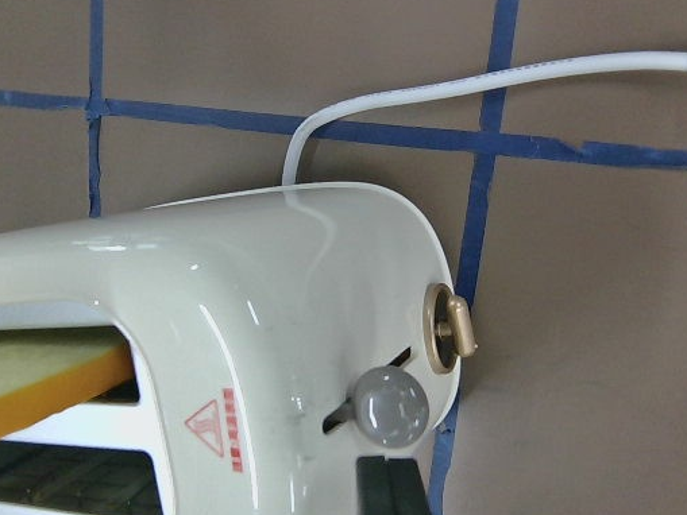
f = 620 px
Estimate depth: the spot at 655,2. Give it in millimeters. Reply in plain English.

The spot at 655,2 appears at a camera distance of 254 millimeters.

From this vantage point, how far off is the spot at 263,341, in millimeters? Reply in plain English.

The spot at 263,341 lies at roughly 173 millimeters from the camera.

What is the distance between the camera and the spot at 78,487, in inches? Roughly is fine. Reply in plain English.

From the lens, the spot at 78,487 is about 9 inches away.

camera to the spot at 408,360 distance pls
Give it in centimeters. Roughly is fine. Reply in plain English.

The distance between the lens and the spot at 408,360 is 24 centimeters.

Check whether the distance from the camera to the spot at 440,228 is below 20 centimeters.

no

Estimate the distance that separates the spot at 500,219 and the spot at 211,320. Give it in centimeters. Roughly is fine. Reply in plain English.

The vector from the spot at 500,219 to the spot at 211,320 has a length of 17 centimeters.

